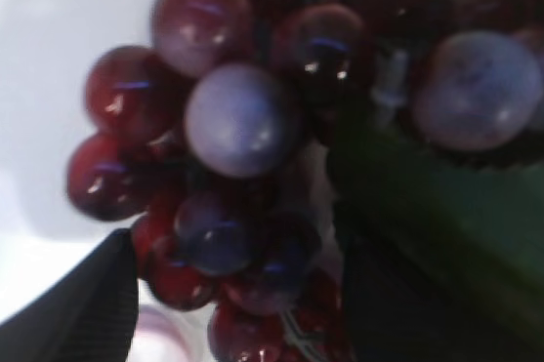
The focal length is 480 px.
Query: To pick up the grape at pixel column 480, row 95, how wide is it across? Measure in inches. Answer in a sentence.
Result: A gripper closing on the grape at pixel column 480, row 95 needs an opening of about 0.6 inches.
